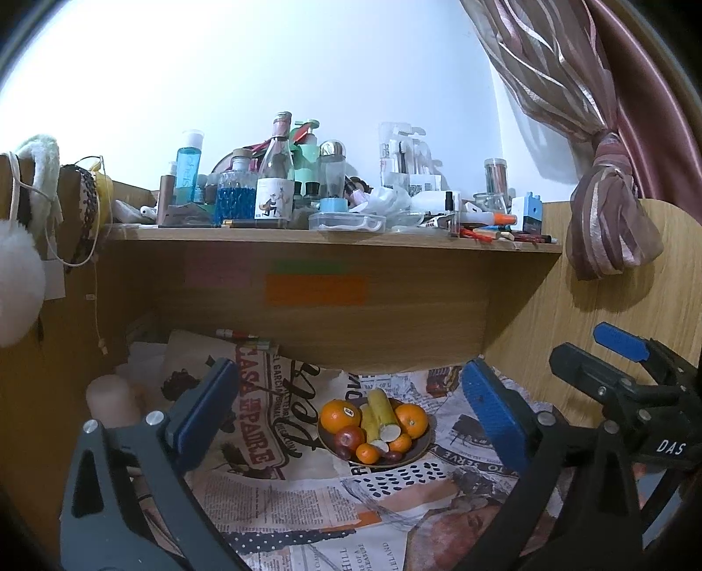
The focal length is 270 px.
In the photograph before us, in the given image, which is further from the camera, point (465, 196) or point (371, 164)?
point (465, 196)

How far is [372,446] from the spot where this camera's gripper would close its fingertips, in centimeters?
29.6

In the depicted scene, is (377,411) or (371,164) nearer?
(377,411)

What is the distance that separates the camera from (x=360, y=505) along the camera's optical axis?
0.262 meters

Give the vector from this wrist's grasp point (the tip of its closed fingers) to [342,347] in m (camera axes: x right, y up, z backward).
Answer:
(-0.019, -0.104, -0.440)

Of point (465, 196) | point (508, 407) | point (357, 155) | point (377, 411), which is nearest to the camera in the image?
point (508, 407)

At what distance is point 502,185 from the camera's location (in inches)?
19.52

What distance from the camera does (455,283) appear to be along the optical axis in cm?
59.2

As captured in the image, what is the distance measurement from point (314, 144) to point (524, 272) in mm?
489

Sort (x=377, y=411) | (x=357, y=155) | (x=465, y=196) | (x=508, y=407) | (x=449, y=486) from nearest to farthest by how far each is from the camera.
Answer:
(x=508, y=407)
(x=449, y=486)
(x=377, y=411)
(x=357, y=155)
(x=465, y=196)

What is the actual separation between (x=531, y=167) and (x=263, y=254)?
0.634 meters

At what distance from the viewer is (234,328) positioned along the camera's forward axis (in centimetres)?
52.2

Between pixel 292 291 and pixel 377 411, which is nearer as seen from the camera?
pixel 377 411

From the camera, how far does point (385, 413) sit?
38.5 centimetres

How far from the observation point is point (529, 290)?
47.5cm

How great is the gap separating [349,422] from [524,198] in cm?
51.7

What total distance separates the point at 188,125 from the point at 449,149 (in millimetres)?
605

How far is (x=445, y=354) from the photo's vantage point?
0.621m

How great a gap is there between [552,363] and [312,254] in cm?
46.4

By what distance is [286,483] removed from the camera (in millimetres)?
295

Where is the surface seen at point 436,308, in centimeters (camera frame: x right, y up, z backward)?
(19.5, -5.9, -59.6)

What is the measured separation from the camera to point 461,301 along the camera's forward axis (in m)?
0.604

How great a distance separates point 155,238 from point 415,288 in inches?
19.57

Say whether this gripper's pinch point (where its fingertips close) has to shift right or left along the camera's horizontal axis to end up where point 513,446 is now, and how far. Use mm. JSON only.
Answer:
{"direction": "right", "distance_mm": 54}

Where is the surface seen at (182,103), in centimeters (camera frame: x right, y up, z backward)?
(-38.5, 41.1, -42.2)

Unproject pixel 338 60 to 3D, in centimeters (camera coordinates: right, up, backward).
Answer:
(-2.9, 52.1, -47.1)

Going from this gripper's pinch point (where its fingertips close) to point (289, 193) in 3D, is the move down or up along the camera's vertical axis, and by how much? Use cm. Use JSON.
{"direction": "up", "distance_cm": 15.3}
